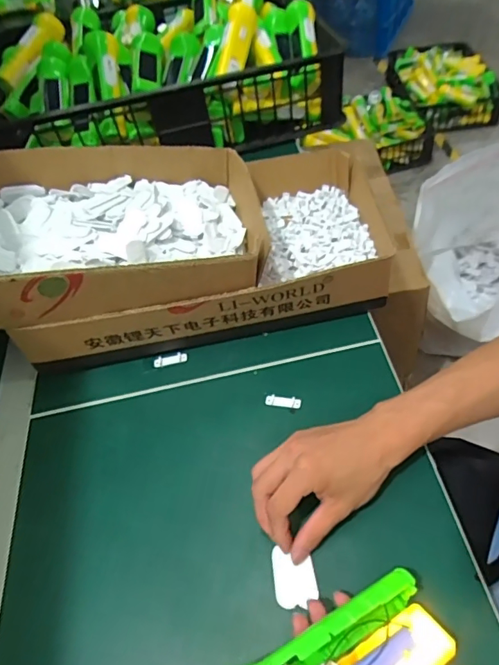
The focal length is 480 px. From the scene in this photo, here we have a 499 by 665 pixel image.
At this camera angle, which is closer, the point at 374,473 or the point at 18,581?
the point at 374,473

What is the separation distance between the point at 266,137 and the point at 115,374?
50.3cm

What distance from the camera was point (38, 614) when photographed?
1.464ft

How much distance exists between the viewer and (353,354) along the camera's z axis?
55.3 centimetres

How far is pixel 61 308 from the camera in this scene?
19.41 inches

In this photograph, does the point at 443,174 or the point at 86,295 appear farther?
the point at 443,174

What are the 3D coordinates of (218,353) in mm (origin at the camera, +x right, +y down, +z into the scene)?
(-35, 23, 573)

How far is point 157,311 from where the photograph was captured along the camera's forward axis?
1.685ft

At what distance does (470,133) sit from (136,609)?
224.9cm

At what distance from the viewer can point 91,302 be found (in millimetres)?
491

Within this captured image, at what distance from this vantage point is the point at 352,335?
56.5cm

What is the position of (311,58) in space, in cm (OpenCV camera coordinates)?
(10.0, -43.9, 74.3)

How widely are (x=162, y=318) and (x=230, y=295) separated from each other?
78mm

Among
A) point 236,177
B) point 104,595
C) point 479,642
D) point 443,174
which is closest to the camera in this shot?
point 479,642

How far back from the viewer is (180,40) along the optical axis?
0.80 m

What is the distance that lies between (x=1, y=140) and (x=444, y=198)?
87.8 centimetres

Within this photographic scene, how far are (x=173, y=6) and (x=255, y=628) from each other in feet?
3.66

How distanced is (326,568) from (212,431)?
0.18m

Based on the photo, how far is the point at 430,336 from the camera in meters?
1.35

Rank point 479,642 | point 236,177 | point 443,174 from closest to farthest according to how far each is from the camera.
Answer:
point 479,642 < point 236,177 < point 443,174

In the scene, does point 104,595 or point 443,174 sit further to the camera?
point 443,174

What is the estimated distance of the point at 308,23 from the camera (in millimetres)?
820

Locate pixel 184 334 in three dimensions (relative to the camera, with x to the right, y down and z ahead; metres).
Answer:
(-0.071, 0.001, 0.551)
